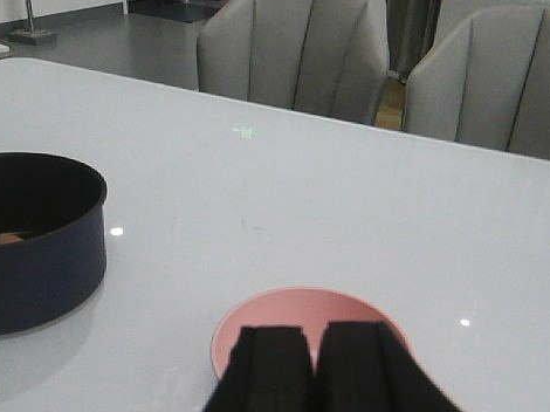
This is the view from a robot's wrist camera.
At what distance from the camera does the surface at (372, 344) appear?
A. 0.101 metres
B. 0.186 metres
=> A
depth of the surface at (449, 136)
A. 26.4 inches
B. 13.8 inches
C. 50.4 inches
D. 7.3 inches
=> C
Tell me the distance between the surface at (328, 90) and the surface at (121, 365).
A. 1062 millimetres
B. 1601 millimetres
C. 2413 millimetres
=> A
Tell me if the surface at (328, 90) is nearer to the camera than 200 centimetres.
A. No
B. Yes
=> B
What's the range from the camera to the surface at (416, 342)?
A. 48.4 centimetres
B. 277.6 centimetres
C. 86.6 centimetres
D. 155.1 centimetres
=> A
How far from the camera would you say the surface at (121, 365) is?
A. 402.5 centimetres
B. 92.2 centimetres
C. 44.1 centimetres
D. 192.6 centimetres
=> C
